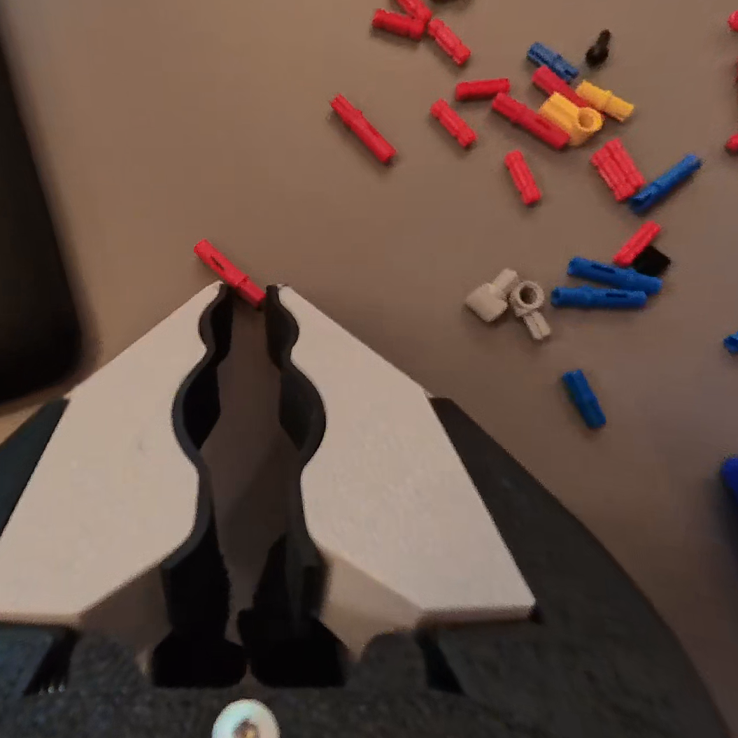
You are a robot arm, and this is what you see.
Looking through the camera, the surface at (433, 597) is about 2.7 in away.
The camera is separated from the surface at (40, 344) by 4.8 in.
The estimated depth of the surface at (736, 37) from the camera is 7.8 in.
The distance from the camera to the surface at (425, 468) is 3.4 in.
